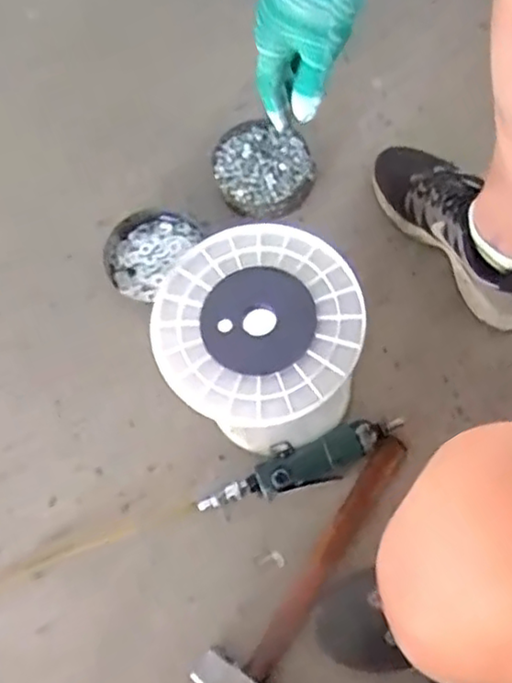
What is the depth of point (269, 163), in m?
0.88
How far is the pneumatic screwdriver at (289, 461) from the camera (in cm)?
77.0
